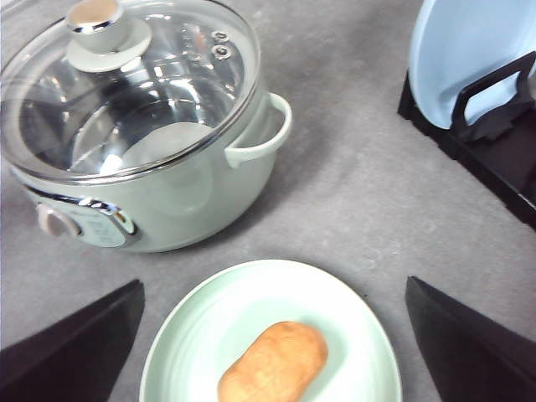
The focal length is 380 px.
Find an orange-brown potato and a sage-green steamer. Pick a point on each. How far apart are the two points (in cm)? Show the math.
Orange-brown potato: pixel (272, 364), depth: about 27.0 cm
Sage-green steamer: pixel (193, 197), depth: about 31.4 cm
Difference across the image: about 13.6 cm
Depth difference = 31.4 - 27.0 = 4.4 cm
Total distance = sqrt(difference across the image^2 + depth difference^2) = sqrt(13.6^2 + 4.4^2) = 14.3 cm
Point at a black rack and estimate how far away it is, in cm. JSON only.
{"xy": [502, 160], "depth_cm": 40.7}
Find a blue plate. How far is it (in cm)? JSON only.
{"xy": [469, 43], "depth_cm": 39.3}
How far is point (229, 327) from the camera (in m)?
0.337
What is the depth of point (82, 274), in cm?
38.6
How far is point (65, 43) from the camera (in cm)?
38.2
